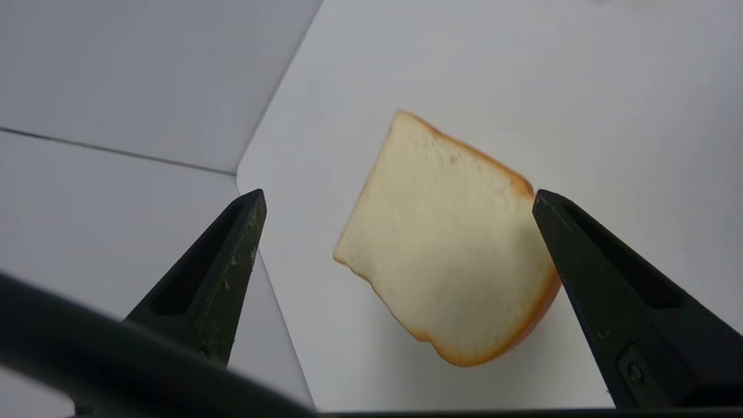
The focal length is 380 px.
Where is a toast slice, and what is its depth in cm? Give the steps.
Position in the image: (442, 244)
Edge pixels: (406, 329), (499, 162)
Size in pixels = sqrt((499 - 406)^2 + (329 - 162)^2) = 191 px
True size: about 10.2 cm
Depth = focal length * true size / size in pixels = 380 * 10.2 / 191 = 20.3 cm
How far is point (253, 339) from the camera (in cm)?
39.7
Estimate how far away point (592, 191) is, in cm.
22.1
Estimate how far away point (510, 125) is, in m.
0.262
